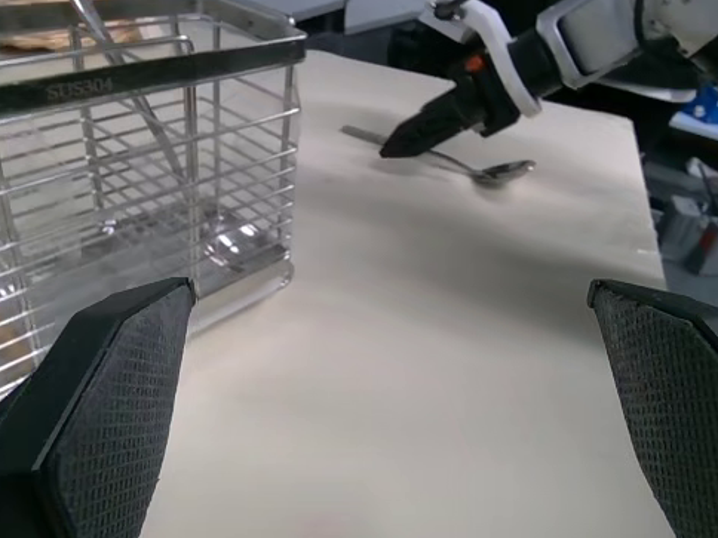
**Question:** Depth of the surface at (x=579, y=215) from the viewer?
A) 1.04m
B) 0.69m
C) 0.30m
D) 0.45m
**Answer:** D

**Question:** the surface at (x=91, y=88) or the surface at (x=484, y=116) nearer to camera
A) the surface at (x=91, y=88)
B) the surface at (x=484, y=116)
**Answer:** A

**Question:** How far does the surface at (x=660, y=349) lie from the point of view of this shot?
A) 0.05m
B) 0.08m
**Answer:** B

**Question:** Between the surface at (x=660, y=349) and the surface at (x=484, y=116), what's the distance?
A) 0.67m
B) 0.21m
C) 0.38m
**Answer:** C

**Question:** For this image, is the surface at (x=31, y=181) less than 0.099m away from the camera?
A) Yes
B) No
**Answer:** B

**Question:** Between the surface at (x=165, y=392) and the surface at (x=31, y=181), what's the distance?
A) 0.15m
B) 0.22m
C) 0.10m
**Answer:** A

